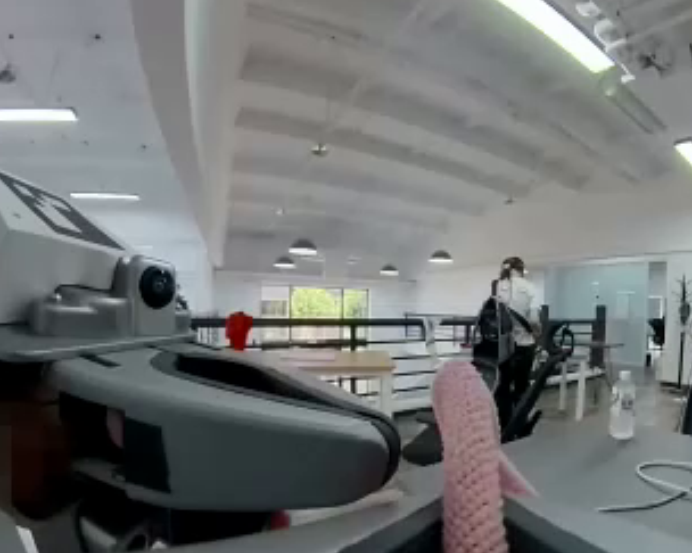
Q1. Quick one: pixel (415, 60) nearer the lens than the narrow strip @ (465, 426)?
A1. No.

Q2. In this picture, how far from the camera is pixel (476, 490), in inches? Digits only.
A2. 3.0

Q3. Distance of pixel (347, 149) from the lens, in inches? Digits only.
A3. 187.8

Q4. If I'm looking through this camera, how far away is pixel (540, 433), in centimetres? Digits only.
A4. 83.4

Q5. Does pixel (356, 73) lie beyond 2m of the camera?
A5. Yes.

